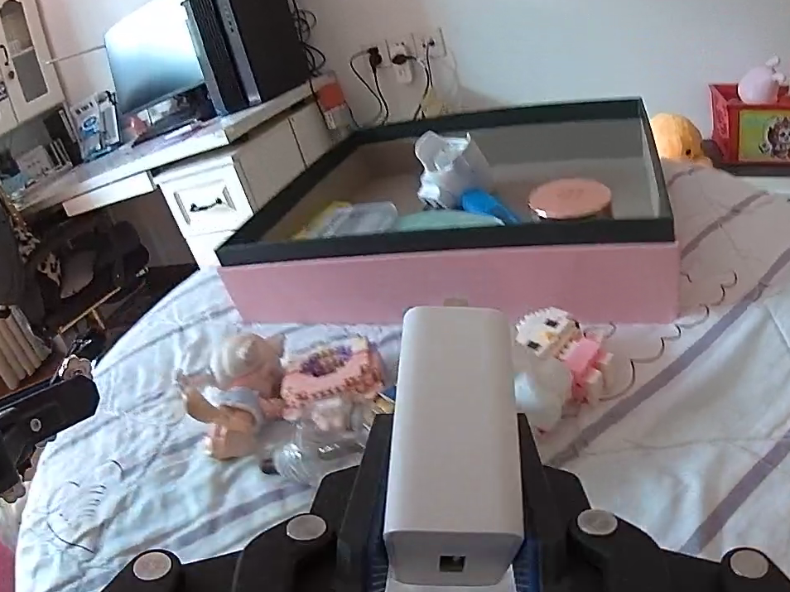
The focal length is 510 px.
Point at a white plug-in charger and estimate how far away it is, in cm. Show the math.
Position in the image: (452, 425)
Endpoints: (391, 446), (518, 446)
Apparent size = 518 - 391 = 127 px
Real size ≈ 2.2 cm
Depth = focal length * real size / apparent size = 510 * 2.2 / 127 = 8.8 cm
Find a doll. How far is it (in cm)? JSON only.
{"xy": [241, 392], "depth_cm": 23.8}
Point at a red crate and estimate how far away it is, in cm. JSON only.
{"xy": [775, 127], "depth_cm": 97.9}
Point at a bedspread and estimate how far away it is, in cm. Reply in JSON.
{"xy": [746, 441], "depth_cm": 17.1}
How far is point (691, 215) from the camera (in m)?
0.318
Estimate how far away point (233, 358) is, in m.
0.245
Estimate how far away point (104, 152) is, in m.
1.749
